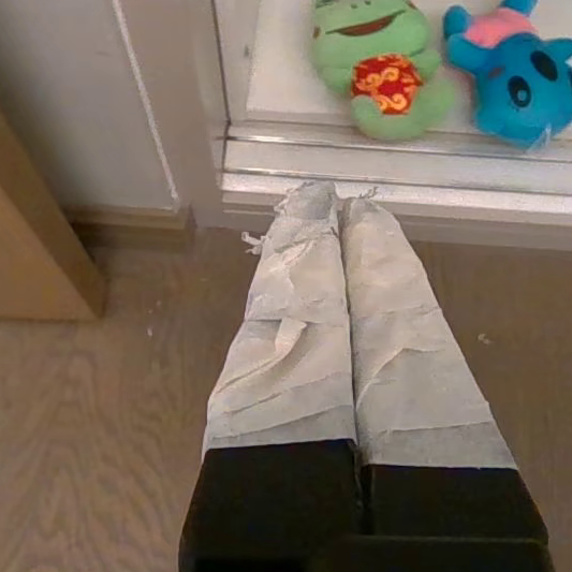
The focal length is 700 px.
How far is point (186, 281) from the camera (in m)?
0.781
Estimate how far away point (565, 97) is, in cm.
69.1
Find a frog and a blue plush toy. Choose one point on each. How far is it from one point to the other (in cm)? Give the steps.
Frog: at (377, 62), depth: about 71.9 cm
Blue plush toy: at (529, 92), depth: about 68.3 cm
Gap in the image plane: about 14.9 cm
Depth gap = 71.9 - 68.3 = 3.6 cm
Straight-line distance = sqrt(gap in the image plane^2 + depth gap^2) = sqrt(14.9^2 + 3.6^2) = 15.3 cm
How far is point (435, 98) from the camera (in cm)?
71.5
